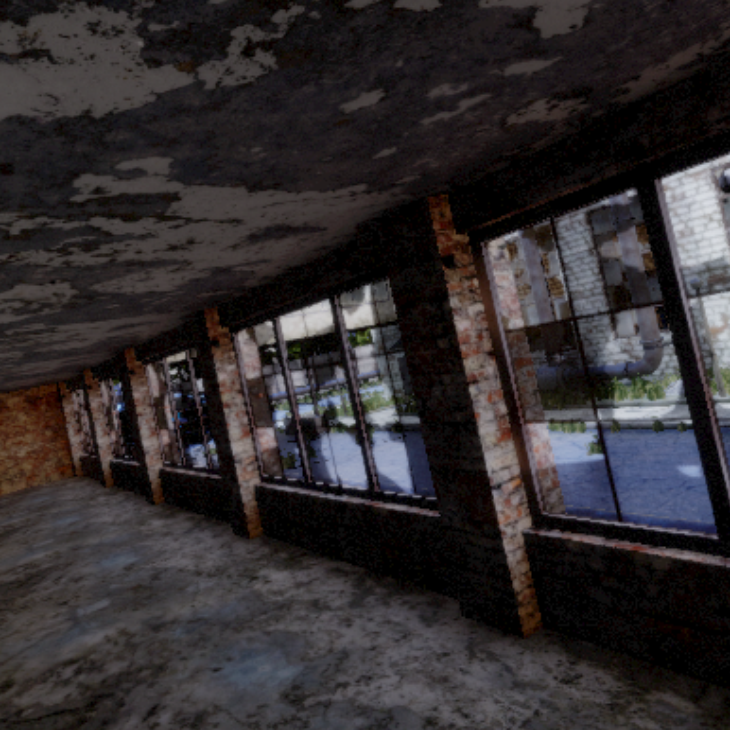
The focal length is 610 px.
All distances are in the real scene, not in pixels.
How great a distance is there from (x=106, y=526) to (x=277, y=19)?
10656mm

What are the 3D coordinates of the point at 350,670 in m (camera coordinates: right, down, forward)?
(-0.14, 2.16, 4.42)

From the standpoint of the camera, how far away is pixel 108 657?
17.0 ft

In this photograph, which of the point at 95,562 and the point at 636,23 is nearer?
the point at 636,23

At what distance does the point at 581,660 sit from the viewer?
4.18m

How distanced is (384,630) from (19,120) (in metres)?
4.45

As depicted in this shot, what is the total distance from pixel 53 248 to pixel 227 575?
182 inches

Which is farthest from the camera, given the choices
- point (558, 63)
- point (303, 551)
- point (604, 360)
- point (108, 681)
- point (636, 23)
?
point (604, 360)

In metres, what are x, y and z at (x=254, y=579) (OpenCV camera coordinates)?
(-1.25, 2.33, 6.57)

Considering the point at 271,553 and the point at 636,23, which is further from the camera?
the point at 271,553

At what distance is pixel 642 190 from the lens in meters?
3.64

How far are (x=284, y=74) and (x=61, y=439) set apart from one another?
66.5 feet

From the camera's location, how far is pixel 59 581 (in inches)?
301

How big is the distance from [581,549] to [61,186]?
12.5 ft

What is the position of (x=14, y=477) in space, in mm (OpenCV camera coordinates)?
(-11475, 3671, 18311)

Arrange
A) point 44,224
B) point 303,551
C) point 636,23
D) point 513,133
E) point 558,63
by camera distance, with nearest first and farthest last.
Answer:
1. point 636,23
2. point 558,63
3. point 44,224
4. point 513,133
5. point 303,551

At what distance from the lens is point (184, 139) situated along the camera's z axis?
235cm

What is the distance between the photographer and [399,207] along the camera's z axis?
460 cm

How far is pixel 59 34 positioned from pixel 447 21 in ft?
3.98

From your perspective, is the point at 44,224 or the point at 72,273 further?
the point at 72,273

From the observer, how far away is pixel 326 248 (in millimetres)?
5615

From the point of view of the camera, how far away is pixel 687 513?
10.1m

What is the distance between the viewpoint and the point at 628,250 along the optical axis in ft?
75.8
